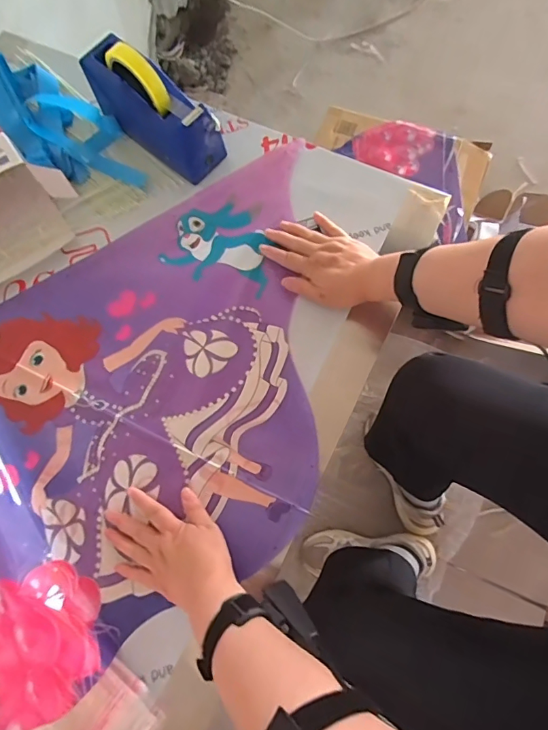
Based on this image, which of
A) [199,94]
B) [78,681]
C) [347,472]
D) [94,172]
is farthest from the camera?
[199,94]

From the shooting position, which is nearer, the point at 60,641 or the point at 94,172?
the point at 60,641

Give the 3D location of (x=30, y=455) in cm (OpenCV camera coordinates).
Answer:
(-29.8, 11.1, 55.6)

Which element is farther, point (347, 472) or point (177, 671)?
point (347, 472)

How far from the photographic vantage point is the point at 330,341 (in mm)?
630

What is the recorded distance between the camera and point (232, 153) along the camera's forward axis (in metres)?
0.658

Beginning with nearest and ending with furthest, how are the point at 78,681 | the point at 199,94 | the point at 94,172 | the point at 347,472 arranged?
1. the point at 78,681
2. the point at 94,172
3. the point at 347,472
4. the point at 199,94

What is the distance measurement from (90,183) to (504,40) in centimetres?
122.7

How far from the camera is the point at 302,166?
25.58 inches

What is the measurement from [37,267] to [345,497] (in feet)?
2.305

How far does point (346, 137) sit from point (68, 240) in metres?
0.691

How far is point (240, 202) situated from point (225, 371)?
24.5 cm

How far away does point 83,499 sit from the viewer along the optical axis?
540 millimetres

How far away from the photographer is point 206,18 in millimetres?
1342

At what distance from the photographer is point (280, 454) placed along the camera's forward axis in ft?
1.777

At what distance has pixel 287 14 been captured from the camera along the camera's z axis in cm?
134.2

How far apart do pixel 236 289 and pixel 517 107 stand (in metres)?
1.018

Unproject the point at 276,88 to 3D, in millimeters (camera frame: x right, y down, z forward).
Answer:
(6, -751, 1229)

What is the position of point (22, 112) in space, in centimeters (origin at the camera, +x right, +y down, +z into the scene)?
(-37.8, -38.0, 68.1)

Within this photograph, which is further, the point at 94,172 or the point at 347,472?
the point at 347,472

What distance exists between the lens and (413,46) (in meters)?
1.243

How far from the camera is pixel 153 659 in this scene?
486 mm

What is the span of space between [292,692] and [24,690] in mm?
334
